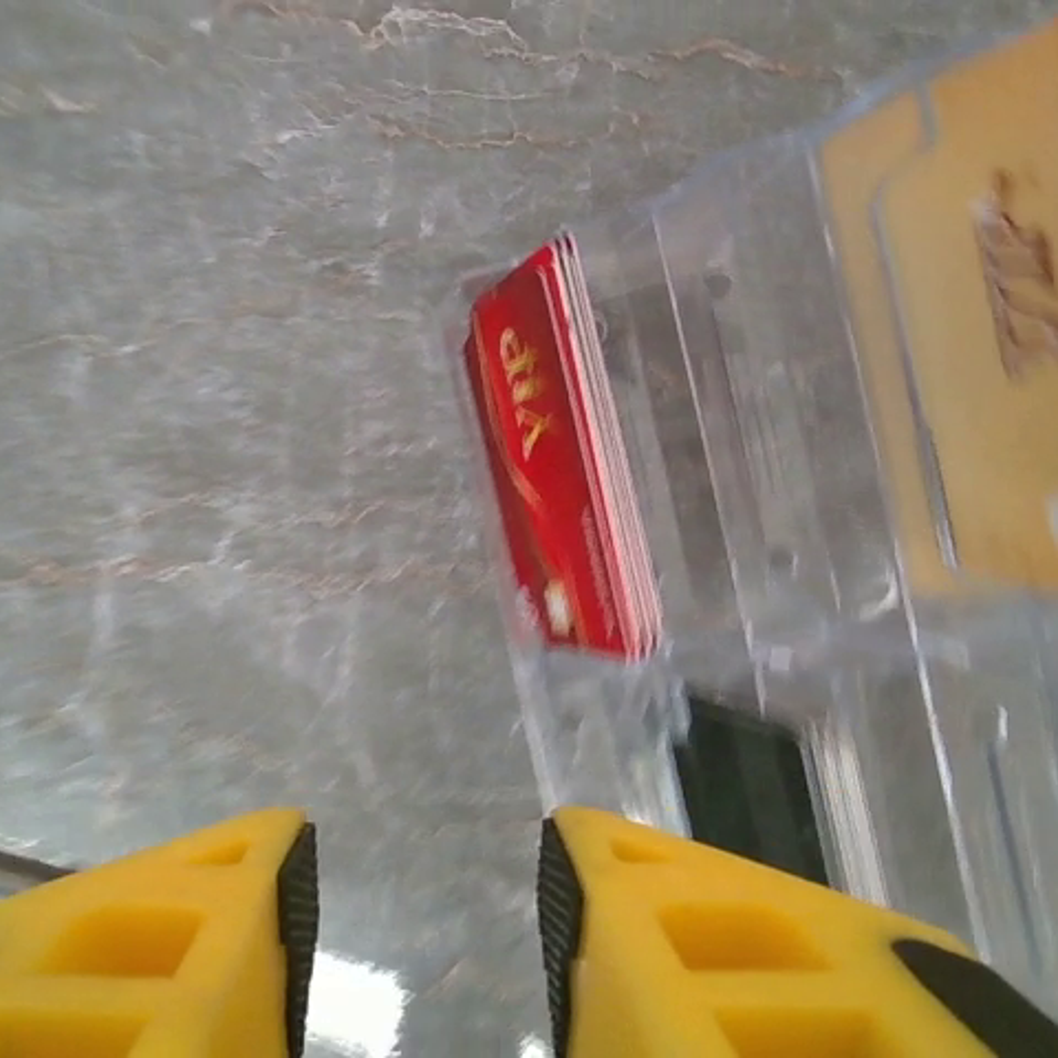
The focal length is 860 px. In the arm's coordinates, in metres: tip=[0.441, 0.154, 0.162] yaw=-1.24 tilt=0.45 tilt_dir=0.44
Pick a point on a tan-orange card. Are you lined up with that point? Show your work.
Tan-orange card: pixel (981, 329)
Going straight down, the gripper lands at: (457, 646)
Offset right in the picture ≈ 0.089 m
Offset up in the picture ≈ 0.067 m
Picture right, in the arm's axes = (cos(yaw), sin(yaw)) = (cos(-1.24), sin(-1.24)) = (0.325, -0.946)
Picture up, in the arm's axes = (-sin(yaw), cos(yaw)) = (0.946, 0.325)
Move = offset right × picture right + offset up × picture up = 0.089 × (0.325, -0.946) + 0.067 × (0.946, 0.325) = (0.092, -0.062) m
New position = tip + move = (0.441, 0.154) + (0.092, -0.062) = (0.533, 0.092) m
Length of the move = √(0.092² + (-0.062)²) = 0.111 m
Lined up (within 0.02 m)? 0.111 ≥ 0.02, so no
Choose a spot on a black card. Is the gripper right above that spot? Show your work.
Black card: pixel (750, 783)
Going straight down, the gripper lands at: (457, 646)
Offset right in the picture ≈ 0.060 m
Offset up in the picture ≈ -0.019 m
Picture right, in the arm's axes = (cos(yaw), sin(yaw)) = (cos(-1.24), sin(-1.24)) = (0.325, -0.946)
Picture up, in the arm's axes = (-sin(yaw), cos(yaw)) = (0.946, 0.325)
Move = offset right × picture right + offset up × picture up = 0.060 × (0.325, -0.946) + (-0.019) × (0.946, 0.325) = (0.002, -0.063) m
New position = tip + move = (0.441, 0.154) + (0.002, -0.063) = (0.443, 0.091) m
Length of the move = √(0.002² + (-0.063)²) = 0.063 m
Lined up (within 0.02 m)? 0.063 ≥ 0.02, so no
